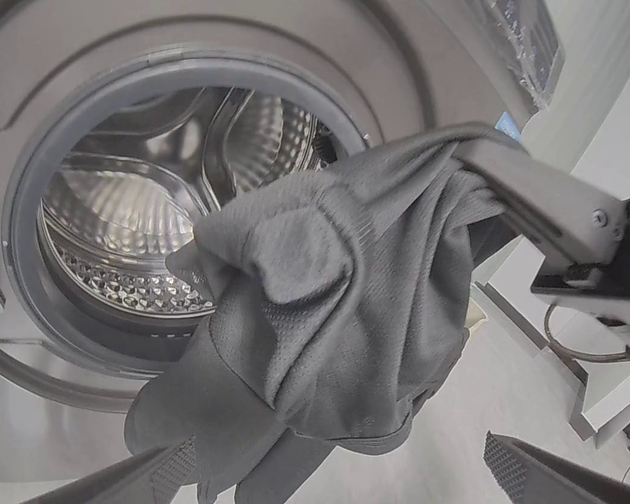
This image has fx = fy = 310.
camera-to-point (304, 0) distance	16.6 centimetres
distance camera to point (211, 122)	44.9 centimetres
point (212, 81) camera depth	17.2 centimetres
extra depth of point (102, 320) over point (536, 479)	23.5 centimetres
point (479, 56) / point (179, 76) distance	24.4 centimetres
